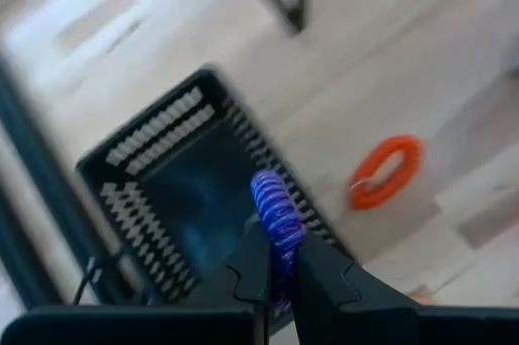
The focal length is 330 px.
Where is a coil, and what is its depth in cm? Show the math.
Pixel: (276, 239)
Endpoints: (268, 239), (305, 231)
Span in pixels = √((305 - 268)² + (239 - 231)²) = 38 px
Actual span ≈ 1.1 cm
Depth = focal length · actual span / span in pixels = 330 · 1.1 / 38 = 9.6 cm
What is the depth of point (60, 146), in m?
0.28
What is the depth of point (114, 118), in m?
0.27
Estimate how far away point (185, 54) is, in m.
0.27
